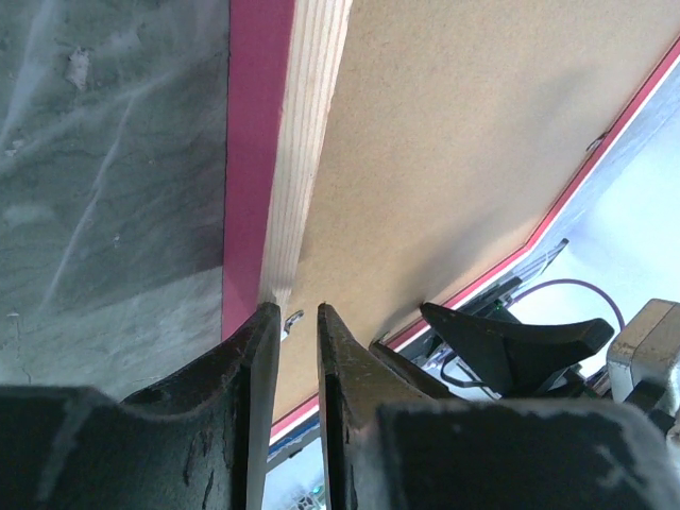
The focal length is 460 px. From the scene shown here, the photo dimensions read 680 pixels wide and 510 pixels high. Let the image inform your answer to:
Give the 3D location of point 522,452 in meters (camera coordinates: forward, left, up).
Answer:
(0.032, -0.013, -0.014)

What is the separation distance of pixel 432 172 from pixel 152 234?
0.417 feet

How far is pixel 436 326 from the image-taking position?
32.4 cm

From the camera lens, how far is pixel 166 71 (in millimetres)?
91

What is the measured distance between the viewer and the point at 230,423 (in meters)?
0.074

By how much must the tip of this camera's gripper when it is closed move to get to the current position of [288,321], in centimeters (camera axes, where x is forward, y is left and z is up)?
(5.8, 0.9, -1.2)

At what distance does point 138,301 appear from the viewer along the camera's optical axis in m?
0.133

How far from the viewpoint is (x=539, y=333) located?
0.879ft

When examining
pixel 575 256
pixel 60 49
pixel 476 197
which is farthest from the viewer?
pixel 575 256

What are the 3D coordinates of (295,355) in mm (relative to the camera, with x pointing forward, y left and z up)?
(241, 24, -53)

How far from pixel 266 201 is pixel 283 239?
0.056 feet

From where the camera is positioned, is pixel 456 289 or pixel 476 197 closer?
pixel 476 197

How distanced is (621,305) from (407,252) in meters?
0.665

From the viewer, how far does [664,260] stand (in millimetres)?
710

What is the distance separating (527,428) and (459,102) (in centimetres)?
16.2

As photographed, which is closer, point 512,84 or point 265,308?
point 265,308

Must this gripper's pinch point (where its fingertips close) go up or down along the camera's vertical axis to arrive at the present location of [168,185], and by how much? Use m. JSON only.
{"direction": "up", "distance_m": 0.036}

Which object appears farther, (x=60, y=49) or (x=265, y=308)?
(x=265, y=308)

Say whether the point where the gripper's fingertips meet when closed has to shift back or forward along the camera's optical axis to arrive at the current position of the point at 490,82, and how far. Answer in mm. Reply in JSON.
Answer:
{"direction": "forward", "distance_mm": 32}

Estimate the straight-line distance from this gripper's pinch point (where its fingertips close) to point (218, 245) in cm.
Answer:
3.2

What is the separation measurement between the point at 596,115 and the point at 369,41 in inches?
10.05

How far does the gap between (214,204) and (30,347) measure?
62 mm

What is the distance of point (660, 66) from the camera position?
0.322m

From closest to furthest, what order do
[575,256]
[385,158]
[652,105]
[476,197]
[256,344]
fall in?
[256,344] < [385,158] < [476,197] < [652,105] < [575,256]

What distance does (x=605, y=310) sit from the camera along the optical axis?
77.7cm

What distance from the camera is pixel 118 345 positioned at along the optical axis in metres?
0.142

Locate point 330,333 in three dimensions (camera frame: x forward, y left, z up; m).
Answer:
(0.111, 0.002, -0.019)
